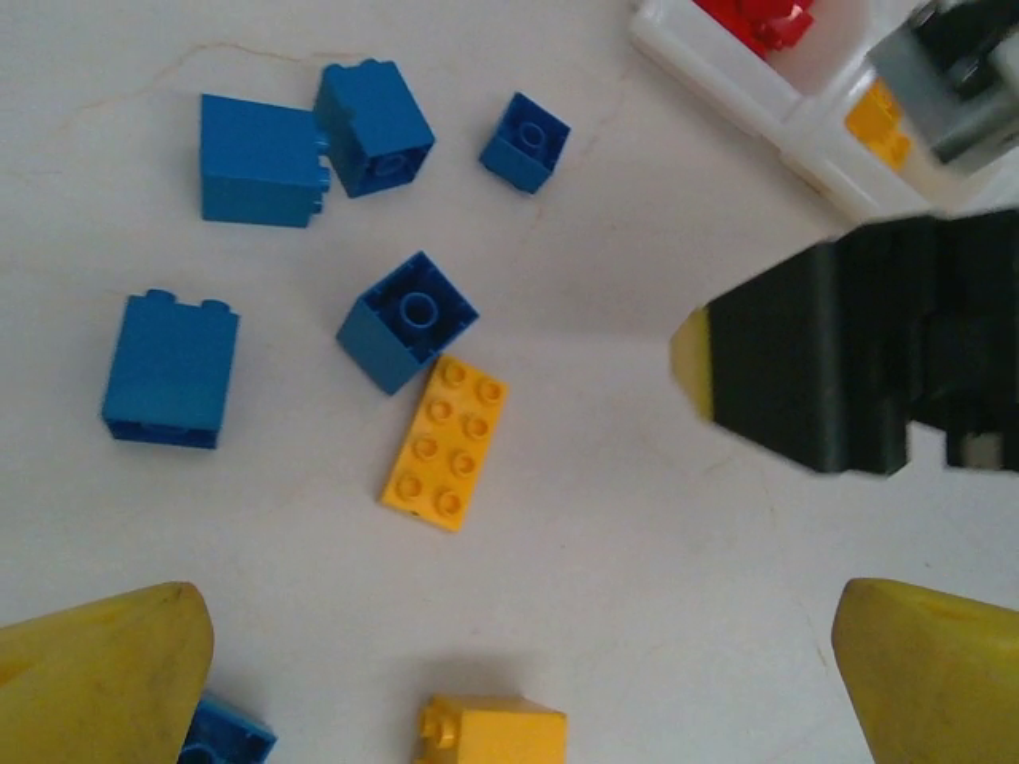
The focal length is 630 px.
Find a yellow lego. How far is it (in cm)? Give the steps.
Pixel: (430, 486)
Endpoints: (418, 516), (479, 371)
Span in the image = √((479 - 418)² + (516 - 371)²) = 157 px
Physical span ≈ 6.2 cm
Distance from the camera = focal length × physical span / span in the image = 630 × 6.2 / 157 = 24.9 cm
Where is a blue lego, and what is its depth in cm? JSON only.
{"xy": [175, 349], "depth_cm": 18.6}
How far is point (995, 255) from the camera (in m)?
0.135
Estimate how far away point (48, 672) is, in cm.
6.7
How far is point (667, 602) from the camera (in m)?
0.274
